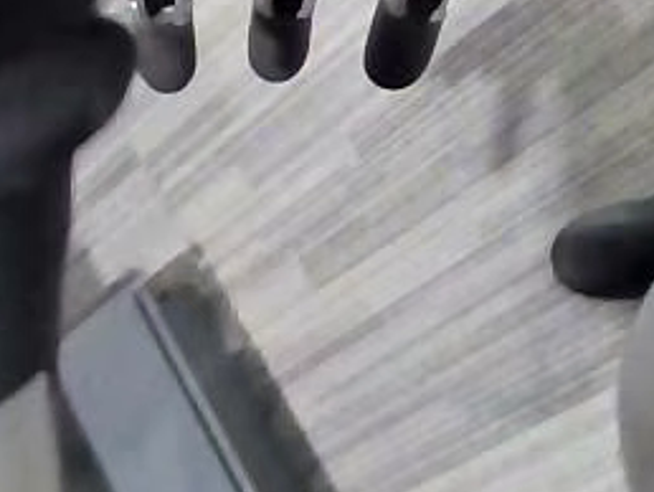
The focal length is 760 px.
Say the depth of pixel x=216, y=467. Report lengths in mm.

~554 mm.

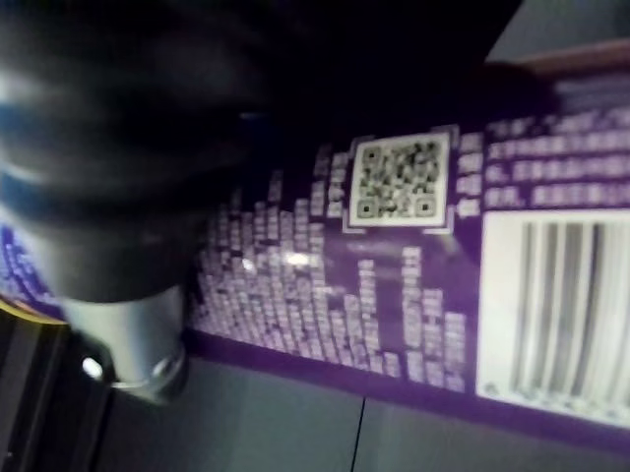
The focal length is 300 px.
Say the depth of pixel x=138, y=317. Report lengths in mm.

~67 mm.

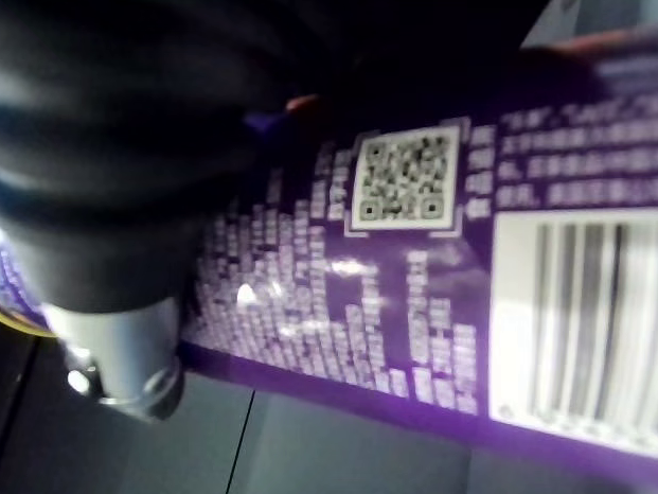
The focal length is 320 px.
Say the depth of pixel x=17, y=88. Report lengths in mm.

~39 mm.

